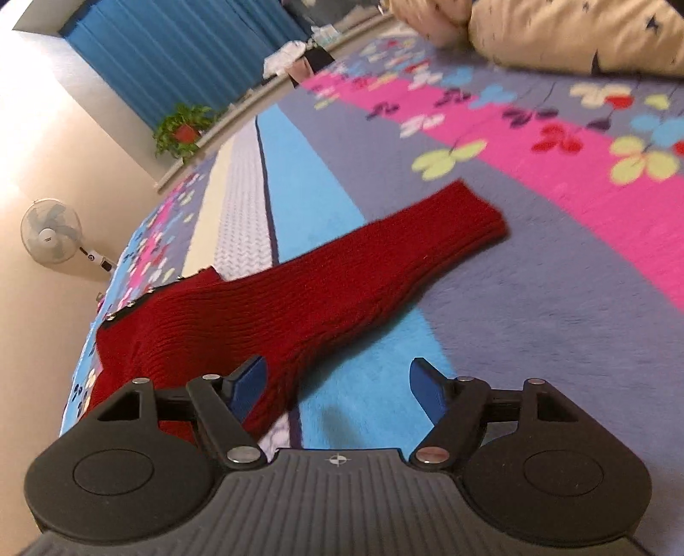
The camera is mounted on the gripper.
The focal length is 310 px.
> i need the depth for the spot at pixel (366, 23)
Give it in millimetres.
1374 millimetres
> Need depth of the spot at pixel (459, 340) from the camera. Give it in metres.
0.174 metres
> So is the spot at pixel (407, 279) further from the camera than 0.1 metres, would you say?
yes
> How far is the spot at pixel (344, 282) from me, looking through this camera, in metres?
0.227 metres
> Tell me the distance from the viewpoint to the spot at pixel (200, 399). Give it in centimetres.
7.9 centimetres
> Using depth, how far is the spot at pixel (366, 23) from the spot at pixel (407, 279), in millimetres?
1902 millimetres
